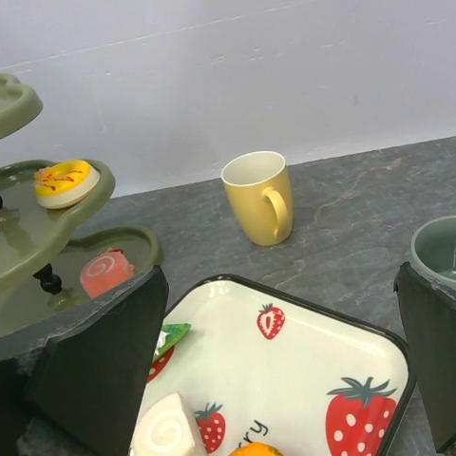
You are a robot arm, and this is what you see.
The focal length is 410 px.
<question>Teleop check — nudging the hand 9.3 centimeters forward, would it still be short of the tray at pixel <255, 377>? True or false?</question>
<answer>False</answer>
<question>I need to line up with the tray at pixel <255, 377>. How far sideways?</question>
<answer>2.6 centimeters left</answer>
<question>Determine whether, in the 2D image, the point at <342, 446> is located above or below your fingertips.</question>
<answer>Below</answer>
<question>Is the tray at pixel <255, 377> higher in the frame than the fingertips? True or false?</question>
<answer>False</answer>
